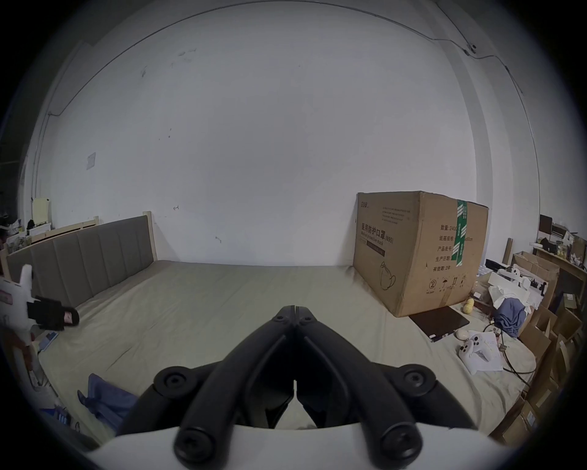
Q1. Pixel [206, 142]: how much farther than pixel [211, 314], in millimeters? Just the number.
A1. 390

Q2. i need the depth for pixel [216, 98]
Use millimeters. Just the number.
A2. 899

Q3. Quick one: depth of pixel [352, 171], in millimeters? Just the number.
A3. 1041

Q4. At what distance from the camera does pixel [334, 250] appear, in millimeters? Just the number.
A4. 1149

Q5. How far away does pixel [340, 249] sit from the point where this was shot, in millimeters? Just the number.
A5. 1149

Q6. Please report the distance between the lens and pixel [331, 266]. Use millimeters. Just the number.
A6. 1136

